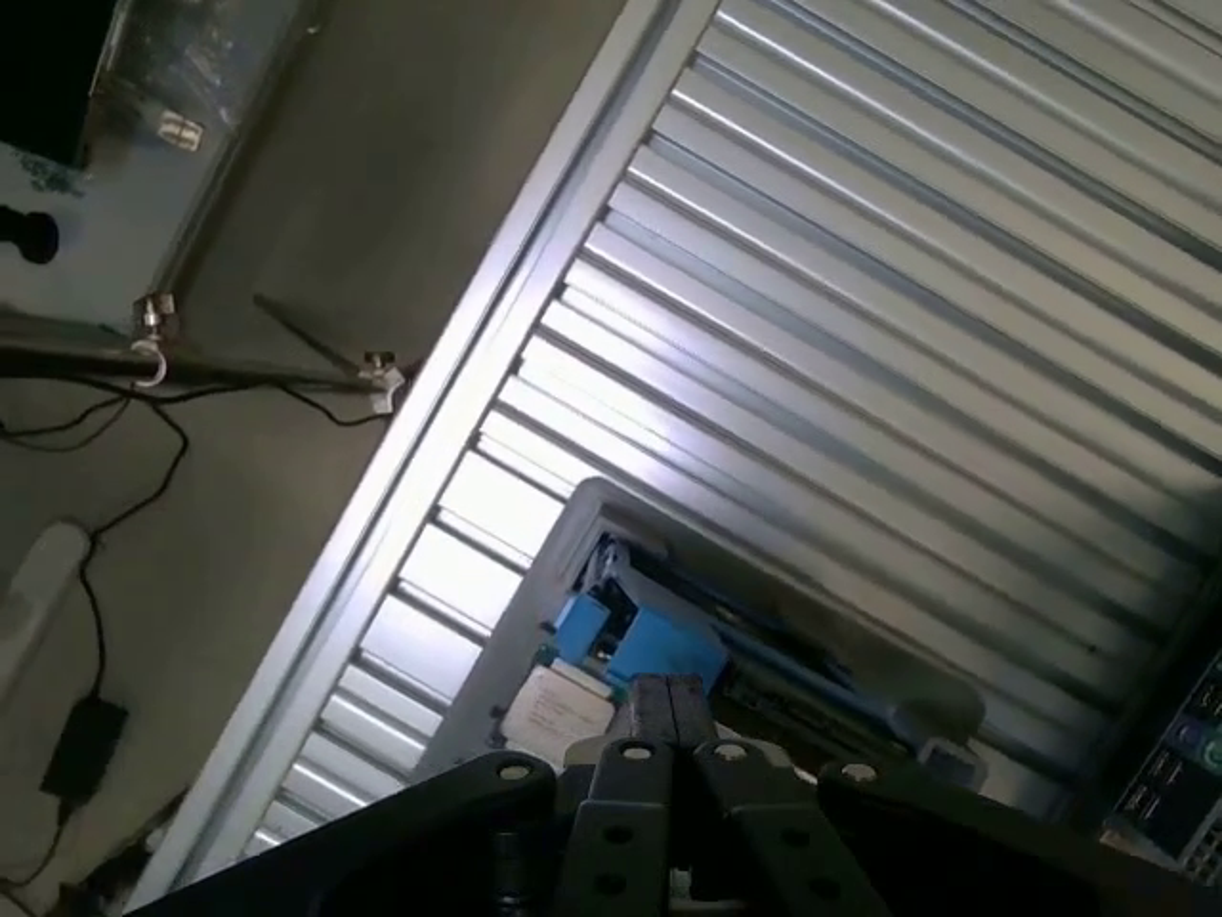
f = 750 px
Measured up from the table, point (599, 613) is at 163 mm.
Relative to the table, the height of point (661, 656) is 160 mm.
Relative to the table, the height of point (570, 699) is 21 mm.
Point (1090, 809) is 16 mm above the table.
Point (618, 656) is 161 mm above the table.
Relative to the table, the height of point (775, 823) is 264 mm.
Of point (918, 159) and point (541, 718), point (918, 159) is lower.
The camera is 349 mm above the table.
